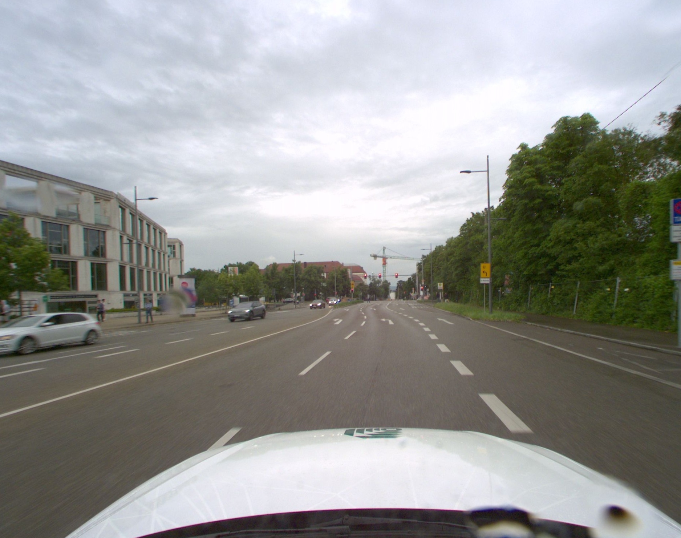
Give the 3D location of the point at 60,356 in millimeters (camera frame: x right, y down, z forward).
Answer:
(-9069, 2861, 12158)

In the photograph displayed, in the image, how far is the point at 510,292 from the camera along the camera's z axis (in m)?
28.2

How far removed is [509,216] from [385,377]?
24.2 m

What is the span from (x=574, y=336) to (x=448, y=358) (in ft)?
21.0

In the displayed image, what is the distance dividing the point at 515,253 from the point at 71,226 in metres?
46.6

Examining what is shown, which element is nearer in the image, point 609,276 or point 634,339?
point 634,339

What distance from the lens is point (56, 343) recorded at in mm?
14239

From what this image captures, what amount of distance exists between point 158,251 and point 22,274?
51834mm

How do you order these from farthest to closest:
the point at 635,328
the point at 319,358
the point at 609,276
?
the point at 609,276 → the point at 635,328 → the point at 319,358

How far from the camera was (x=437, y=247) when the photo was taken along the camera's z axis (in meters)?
74.2

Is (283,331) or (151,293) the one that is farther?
(151,293)

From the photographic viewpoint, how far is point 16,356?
1325 centimetres

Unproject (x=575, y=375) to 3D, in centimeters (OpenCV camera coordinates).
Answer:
(460, 205, 638)

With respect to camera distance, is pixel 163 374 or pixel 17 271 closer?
pixel 163 374

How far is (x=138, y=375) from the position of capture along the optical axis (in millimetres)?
7457

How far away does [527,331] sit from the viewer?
14176 millimetres

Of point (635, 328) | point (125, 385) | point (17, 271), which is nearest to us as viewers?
point (125, 385)

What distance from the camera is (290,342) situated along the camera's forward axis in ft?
39.8

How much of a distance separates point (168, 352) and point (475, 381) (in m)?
8.97

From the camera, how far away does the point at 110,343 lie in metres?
16.8

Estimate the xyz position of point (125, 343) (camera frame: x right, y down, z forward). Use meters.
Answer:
(-9.26, 3.25, 16.00)

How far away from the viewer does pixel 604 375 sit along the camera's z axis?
6244 mm

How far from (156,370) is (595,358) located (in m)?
10.1
